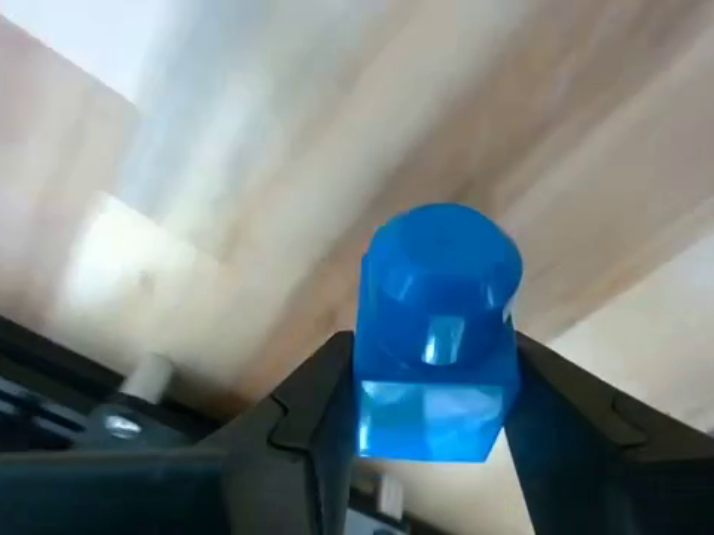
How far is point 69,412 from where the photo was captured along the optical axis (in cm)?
16.7

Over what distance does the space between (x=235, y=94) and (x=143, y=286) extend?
77 millimetres

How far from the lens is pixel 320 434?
2.54 inches

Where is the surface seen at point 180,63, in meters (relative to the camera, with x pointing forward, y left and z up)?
(0.111, 0.040, 0.046)

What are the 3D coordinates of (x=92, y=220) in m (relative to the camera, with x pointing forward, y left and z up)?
(0.146, 0.077, 0.014)

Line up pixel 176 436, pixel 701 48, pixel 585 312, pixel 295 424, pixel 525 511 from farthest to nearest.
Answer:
1. pixel 525 511
2. pixel 176 436
3. pixel 585 312
4. pixel 701 48
5. pixel 295 424

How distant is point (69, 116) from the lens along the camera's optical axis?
125 mm

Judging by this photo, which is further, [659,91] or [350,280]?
[350,280]

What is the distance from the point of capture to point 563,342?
0.146 meters

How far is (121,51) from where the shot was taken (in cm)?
11.2

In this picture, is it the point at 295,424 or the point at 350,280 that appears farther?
the point at 350,280

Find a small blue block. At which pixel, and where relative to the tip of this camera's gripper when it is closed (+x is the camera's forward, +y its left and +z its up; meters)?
(439, 349), offset (-0.026, 0.003, 0.006)

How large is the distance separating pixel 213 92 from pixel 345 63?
0.032 metres

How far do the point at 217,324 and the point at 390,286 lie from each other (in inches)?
3.97

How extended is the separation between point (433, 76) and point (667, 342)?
0.107 metres

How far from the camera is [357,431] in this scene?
0.307 feet

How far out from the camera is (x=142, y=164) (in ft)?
0.427

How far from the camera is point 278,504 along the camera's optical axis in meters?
0.049
